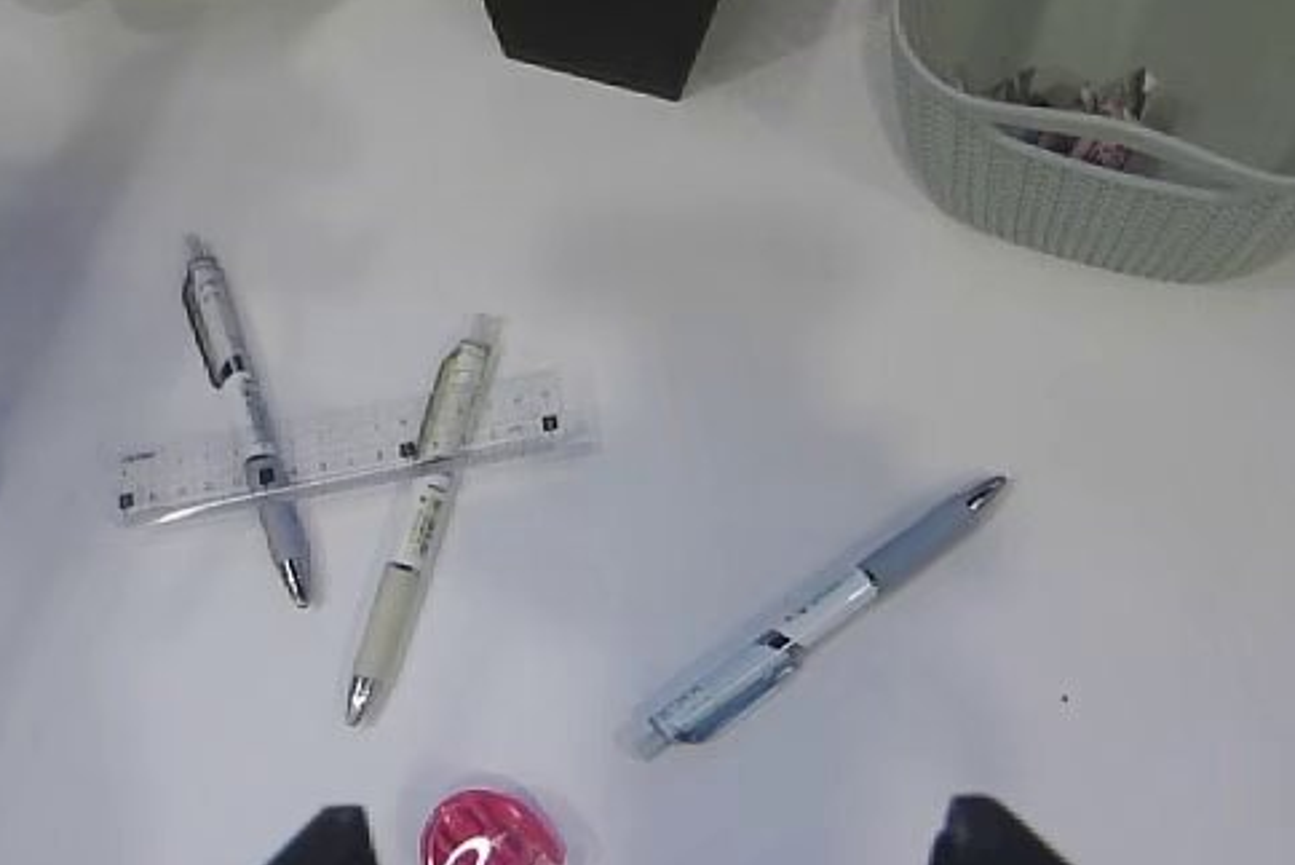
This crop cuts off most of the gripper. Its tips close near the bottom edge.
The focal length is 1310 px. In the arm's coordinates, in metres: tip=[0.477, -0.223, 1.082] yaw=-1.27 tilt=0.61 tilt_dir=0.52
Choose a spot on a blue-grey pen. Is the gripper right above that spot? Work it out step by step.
Blue-grey pen: pixel (726, 692)
Spot straight below the gripper: (767, 800)
Gap right in the picture ≈ -0.011 m
Gap up in the picture ≈ 0.034 m
Picture right, in the arm's axes = (cos(yaw), sin(yaw)) = (cos(-1.27), sin(-1.27)) = (0.296, -0.955)
Picture up, in the arm's axes = (-sin(yaw), cos(yaw)) = (0.955, 0.296)
Move = gap right × picture right + gap up × picture up = -0.011 × (0.296, -0.955) + 0.034 × (0.955, 0.296) = (0.029, 0.021) m
New position = tip + move = (0.477, -0.223) + (0.029, 0.021) = (0.506, -0.202) m
Distance to move = √(0.029² + 0.021²) = 0.036 m
Lined up (within 0.02 m)? 0.036 ≥ 0.02, so no
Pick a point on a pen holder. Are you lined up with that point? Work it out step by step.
Pen holder: pixel (608, 25)
Spot straight below the gripper: (767, 800)
Gap right in the picture ≈ -0.048 m
Gap up in the picture ≈ 0.263 m
Picture right, in the arm's axes = (cos(yaw), sin(yaw)) = (cos(-1.27), sin(-1.27)) = (0.296, -0.955)
Picture up, in the arm's axes = (-sin(yaw), cos(yaw)) = (0.955, 0.296)
Move = gap right × picture right + gap up × picture up = -0.048 × (0.296, -0.955) + 0.263 × (0.955, 0.296) = (0.237, 0.124) m
New position = tip + move = (0.477, -0.223) + (0.237, 0.124) = (0.714, -0.099) m
Distance to move = √(0.237² + 0.124²) = 0.267 m
Lined up (within 0.02 m)? 0.267 ≥ 0.02, so no
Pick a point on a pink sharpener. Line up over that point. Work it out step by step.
Pink sharpener: pixel (496, 855)
Spot straight below the gripper: (767, 800)
Gap right in the picture ≈ -0.083 m
Gap up in the picture ≈ -0.016 m
Picture right, in the arm's axes = (cos(yaw), sin(yaw)) = (cos(-1.27), sin(-1.27)) = (0.296, -0.955)
Picture up, in the arm's axes = (-sin(yaw), cos(yaw)) = (0.955, 0.296)
Move = gap right × picture right + gap up × picture up = -0.083 × (0.296, -0.955) + (-0.016) × (0.955, 0.296) = (-0.040, 0.075) m
New position = tip + move = (0.477, -0.223) + (-0.040, 0.075) = (0.437, -0.148) m
Distance to move = √((-0.040)² + 0.075²) = 0.085 m
Lined up before moving (within 0.02 m)? 0.085 ≥ 0.02, so no
